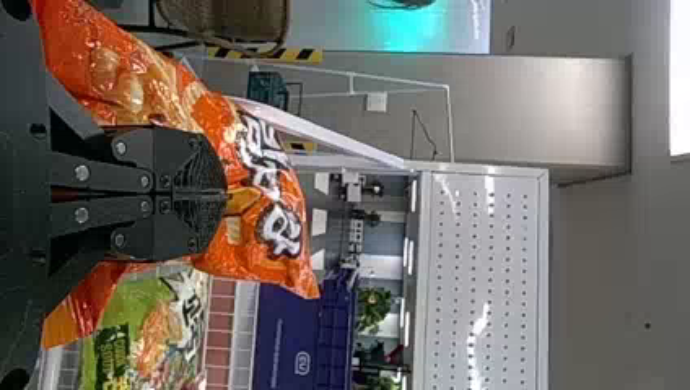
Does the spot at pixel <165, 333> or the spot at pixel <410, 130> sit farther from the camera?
The spot at pixel <410, 130>
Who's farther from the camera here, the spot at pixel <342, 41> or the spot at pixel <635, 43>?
The spot at pixel <342, 41>
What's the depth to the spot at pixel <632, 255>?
Approx. 2.02 metres
